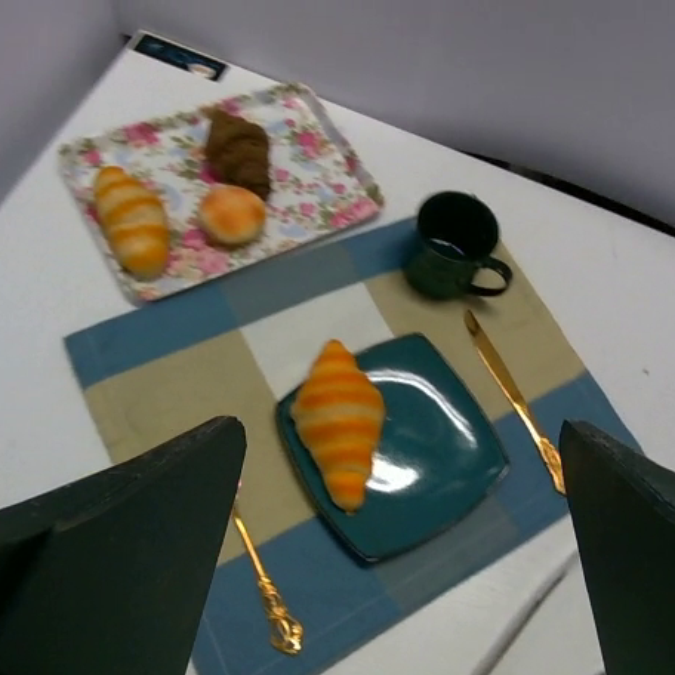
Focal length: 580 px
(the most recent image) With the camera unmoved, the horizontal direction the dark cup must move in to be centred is left.
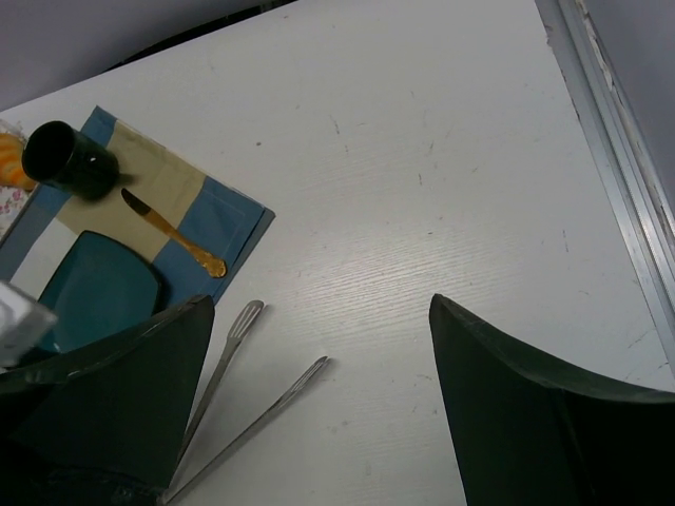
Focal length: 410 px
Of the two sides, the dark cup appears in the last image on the left.
